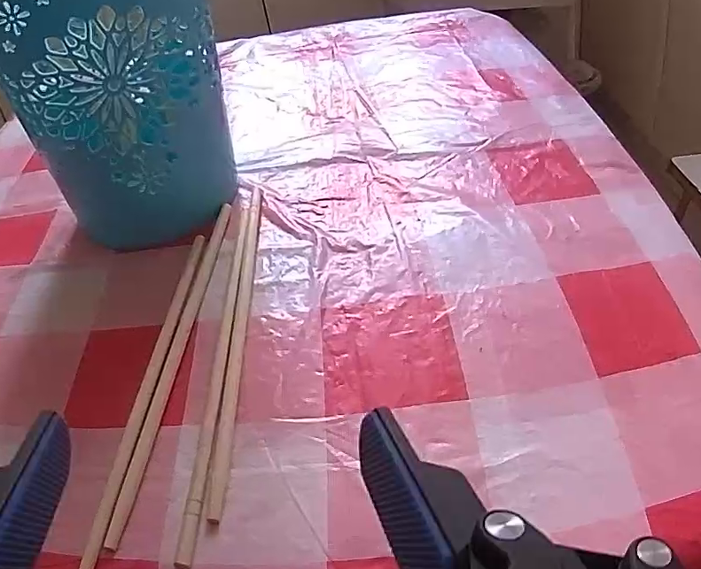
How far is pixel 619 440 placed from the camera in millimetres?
179

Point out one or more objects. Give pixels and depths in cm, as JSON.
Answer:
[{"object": "teal cut-out basket", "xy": [120, 90], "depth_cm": 21.4}, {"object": "red-and-white checked table", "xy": [521, 312], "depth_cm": 22.9}]

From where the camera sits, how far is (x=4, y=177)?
0.357 metres

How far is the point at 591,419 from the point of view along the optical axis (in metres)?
0.188

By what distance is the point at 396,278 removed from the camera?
0.823ft

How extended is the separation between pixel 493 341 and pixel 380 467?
123mm

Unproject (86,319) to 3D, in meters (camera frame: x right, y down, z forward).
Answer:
(-0.129, 0.018, 0.245)

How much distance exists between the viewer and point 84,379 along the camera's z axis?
218mm

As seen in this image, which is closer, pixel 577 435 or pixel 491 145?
pixel 577 435

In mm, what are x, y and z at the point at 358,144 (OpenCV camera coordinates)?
(7, -87, 338)

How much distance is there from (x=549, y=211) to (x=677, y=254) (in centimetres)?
7.4

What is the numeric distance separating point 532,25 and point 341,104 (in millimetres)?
805

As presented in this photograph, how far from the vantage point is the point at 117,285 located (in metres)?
0.263

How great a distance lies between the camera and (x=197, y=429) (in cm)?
19.7

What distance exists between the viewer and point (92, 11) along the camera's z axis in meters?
0.183

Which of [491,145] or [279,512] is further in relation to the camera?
[491,145]

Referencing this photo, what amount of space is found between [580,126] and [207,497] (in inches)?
12.41

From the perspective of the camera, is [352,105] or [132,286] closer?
[132,286]
